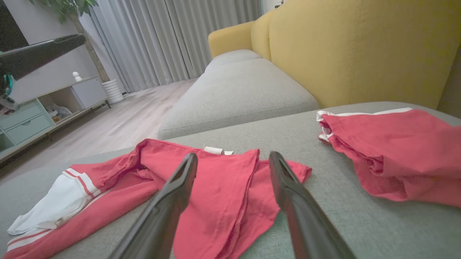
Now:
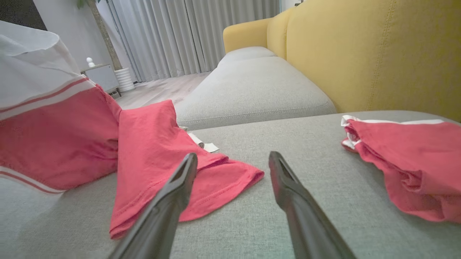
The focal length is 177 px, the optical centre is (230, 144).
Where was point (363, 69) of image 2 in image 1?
[340, 65]
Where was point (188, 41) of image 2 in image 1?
[174, 49]
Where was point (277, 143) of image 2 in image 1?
[260, 142]
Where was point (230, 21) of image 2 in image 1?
[214, 26]
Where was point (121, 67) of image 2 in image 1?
[108, 78]
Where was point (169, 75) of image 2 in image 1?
[158, 84]
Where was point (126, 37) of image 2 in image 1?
[112, 49]
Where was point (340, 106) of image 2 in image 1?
[322, 102]
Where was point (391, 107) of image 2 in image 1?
[369, 99]
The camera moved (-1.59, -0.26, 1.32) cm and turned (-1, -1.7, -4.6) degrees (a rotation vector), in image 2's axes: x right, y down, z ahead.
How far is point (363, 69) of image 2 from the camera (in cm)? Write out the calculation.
Match in image 1: (340, 65)
Lens distortion: small
Without the rotation = (340, 65) rotated by (1, 1.7, 4.6) degrees = (355, 69)
Disparity in x = 355 − 363 = -8 px, too small to triangulate
Depth by eye ≈ 46.3 cm
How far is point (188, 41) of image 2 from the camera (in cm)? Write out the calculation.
Match in image 1: (174, 49)
Lens distortion: small
Without the rotation = (174, 49) rotated by (1, 1.7, 4.6) degrees = (187, 42)
Disparity in x = 187 − 188 = -1 px, too small to triangulate
Depth by eye ≈ 326.7 cm
